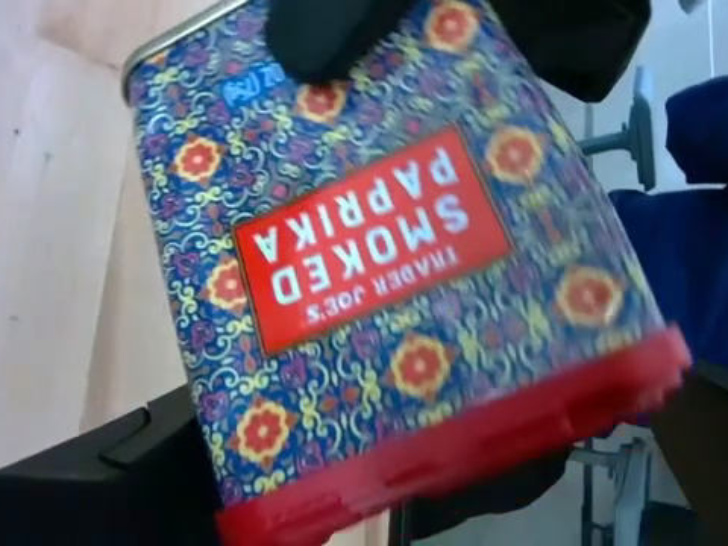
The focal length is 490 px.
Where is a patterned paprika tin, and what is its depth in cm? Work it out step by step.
Location: (420, 325)
Opposite edges: (172, 312), (578, 150)
Apparent span = sqrt((578 - 172)**2 + (312 - 150)**2) = 437 px
Physical span ~ 6.1 cm
Distance = focal length * physical span / apparent span = 490 * 6.1 / 437 = 6.8 cm
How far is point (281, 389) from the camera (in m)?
0.065
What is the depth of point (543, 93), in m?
0.068
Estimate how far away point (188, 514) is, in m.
0.070
